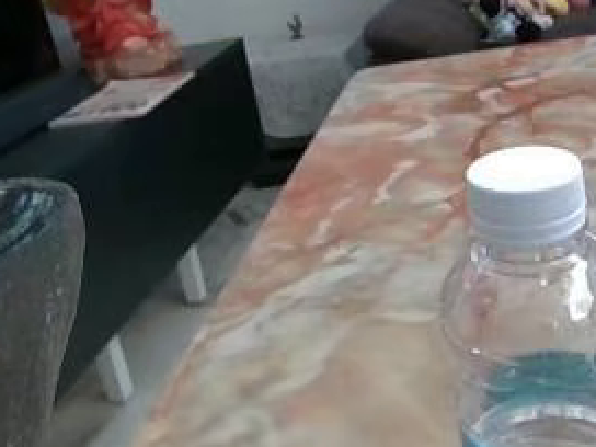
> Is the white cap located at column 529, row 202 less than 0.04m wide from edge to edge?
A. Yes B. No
A
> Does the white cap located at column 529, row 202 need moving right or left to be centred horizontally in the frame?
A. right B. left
B
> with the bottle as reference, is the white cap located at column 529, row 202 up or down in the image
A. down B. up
B
